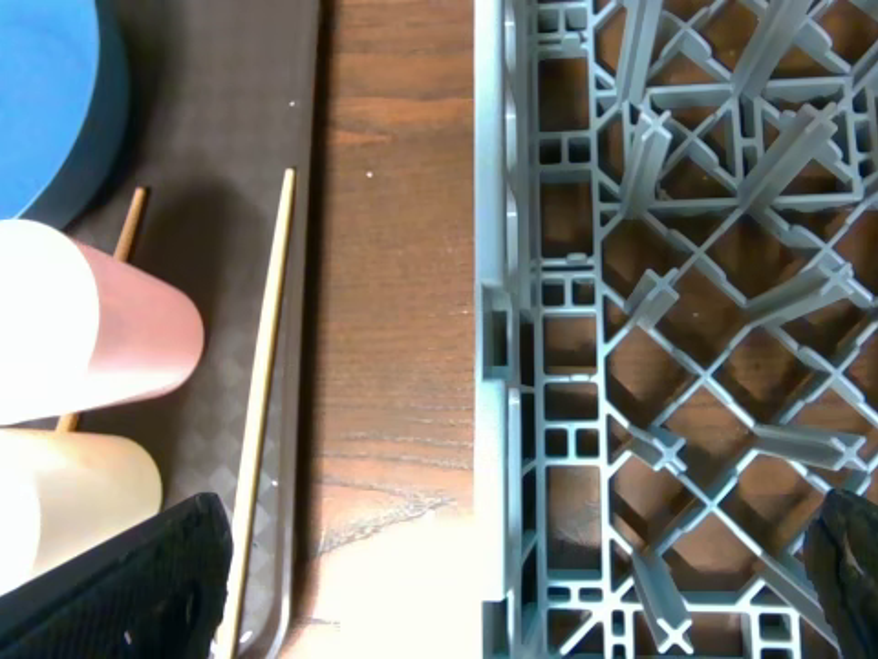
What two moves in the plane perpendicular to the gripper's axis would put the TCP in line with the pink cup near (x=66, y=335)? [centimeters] Left 16.1 centimeters and down 2.0 centimeters
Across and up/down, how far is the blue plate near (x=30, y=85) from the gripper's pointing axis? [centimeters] Left 26.9 centimeters and up 5.8 centimeters
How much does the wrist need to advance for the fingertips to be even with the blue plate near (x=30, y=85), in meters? 0.279 meters
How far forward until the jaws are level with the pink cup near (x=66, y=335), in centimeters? 11.9 centimeters
